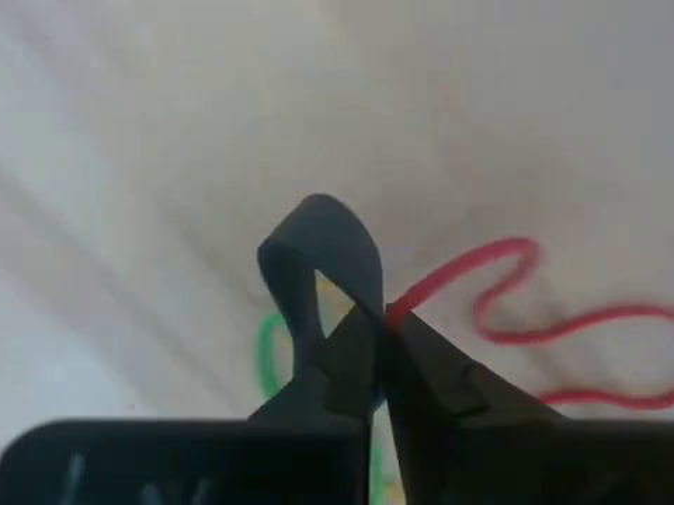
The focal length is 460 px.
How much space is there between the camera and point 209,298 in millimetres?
136

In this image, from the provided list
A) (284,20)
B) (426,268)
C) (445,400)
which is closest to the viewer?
(445,400)

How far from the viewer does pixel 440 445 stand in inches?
2.51

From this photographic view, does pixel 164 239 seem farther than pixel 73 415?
No

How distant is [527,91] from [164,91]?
9.4 centimetres

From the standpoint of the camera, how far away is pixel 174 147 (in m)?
0.12

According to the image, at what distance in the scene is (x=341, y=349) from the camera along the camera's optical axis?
7.6 centimetres

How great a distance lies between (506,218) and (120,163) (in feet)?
0.35

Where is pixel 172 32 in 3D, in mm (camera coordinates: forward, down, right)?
(113, -55, -41)

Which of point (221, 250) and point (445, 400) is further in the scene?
point (221, 250)

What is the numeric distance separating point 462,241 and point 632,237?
0.05 meters

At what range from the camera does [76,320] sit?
13.9cm

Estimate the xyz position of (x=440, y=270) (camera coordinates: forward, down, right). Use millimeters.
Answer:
(132, 5, 30)

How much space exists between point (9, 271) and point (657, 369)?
0.20 meters

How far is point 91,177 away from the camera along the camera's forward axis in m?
0.12

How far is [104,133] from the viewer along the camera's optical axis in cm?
12.1

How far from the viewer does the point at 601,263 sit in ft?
0.43

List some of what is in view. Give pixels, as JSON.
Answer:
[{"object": "red band", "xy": [562, 330]}]
